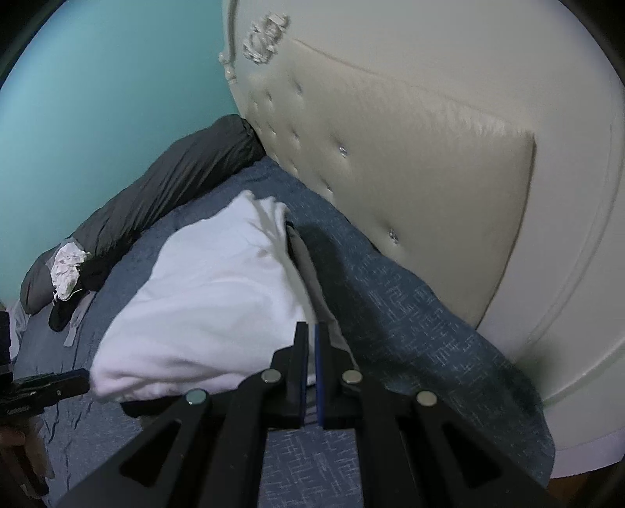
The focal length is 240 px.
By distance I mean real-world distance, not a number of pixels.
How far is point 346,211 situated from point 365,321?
0.665 ft

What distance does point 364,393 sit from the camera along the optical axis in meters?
0.07

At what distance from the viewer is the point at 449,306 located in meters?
0.22

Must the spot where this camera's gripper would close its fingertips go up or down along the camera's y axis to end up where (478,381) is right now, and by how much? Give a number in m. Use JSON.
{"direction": "down", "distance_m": 0.065}

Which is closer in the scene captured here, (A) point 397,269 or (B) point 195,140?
(A) point 397,269

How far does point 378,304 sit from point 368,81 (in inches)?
9.09

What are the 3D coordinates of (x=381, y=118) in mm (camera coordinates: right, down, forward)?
(64, -140, 186)

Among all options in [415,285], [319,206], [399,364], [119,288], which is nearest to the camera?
[399,364]

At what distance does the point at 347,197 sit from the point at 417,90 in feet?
0.73

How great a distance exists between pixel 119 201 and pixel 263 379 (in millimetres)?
1191

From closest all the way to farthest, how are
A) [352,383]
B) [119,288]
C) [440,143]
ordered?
1. [352,383]
2. [440,143]
3. [119,288]

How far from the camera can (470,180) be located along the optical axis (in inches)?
5.19

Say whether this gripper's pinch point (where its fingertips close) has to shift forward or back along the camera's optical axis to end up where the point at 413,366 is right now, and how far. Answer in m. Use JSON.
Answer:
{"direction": "forward", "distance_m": 0.065}

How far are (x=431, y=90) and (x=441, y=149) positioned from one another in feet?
0.15

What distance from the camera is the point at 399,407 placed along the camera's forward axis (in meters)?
0.06

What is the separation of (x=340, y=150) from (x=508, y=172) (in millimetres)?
236

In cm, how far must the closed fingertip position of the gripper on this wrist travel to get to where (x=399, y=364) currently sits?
12.0

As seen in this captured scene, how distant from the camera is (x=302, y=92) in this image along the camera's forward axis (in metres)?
0.29

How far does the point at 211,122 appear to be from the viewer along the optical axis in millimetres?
879

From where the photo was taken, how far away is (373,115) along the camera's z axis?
0.637 feet

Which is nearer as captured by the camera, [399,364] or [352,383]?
[352,383]

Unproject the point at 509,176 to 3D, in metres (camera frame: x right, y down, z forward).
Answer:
(0.118, -0.056, 0.100)

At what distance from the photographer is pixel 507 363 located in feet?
0.52

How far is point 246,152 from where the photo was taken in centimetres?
78.0

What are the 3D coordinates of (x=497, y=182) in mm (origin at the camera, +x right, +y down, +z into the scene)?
(116, -54, 110)

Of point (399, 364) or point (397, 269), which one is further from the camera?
point (397, 269)

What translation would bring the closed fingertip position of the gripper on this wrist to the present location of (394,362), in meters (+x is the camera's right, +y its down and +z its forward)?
(0.076, 0.052, 0.075)
